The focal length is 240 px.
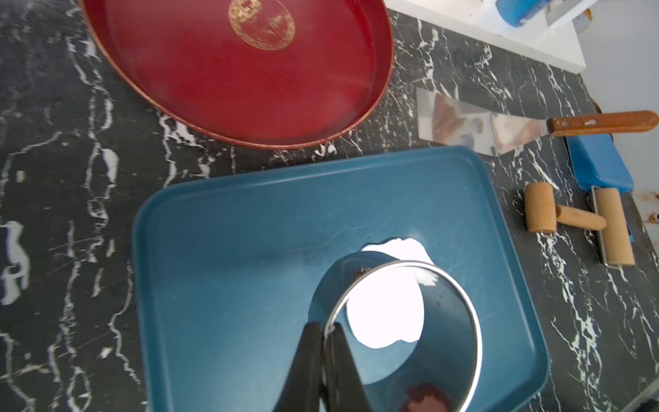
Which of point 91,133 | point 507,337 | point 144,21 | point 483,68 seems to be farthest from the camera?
point 483,68

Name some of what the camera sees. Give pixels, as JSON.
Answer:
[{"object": "steel ring cutter", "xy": [453, 324]}]

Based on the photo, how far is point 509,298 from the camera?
29.2 cm

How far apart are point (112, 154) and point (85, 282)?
94mm

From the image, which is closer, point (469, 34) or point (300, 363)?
point (300, 363)

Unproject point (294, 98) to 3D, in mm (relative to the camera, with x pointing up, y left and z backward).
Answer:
(107, 38, -253)

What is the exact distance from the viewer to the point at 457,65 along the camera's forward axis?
355 millimetres

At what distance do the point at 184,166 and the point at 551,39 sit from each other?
0.621 meters

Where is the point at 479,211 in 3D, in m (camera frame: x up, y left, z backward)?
(-0.005, -0.187, -0.305)

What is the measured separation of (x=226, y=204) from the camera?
0.209 m

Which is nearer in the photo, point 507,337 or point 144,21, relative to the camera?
point 144,21

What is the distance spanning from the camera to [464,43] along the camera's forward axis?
371 mm

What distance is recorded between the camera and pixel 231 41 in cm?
24.1

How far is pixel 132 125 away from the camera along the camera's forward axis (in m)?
0.201

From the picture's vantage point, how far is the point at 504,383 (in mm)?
266

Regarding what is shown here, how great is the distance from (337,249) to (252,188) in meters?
0.096

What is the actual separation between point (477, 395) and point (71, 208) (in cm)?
39.6

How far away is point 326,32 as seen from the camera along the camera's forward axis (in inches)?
11.17
